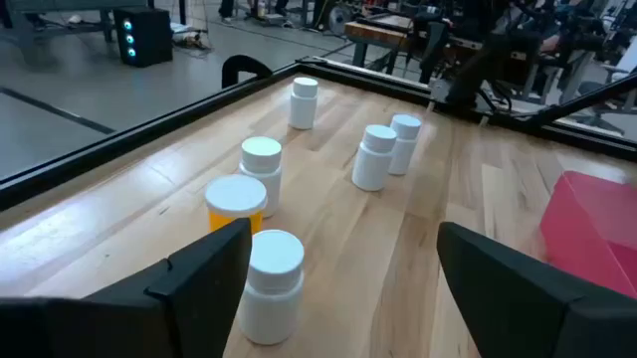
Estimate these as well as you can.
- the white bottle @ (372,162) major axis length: 7.5 centimetres
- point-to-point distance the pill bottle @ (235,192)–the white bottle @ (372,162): 17.7 centimetres
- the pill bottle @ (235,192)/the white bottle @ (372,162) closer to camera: the pill bottle
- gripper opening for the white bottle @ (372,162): 3.7 centimetres
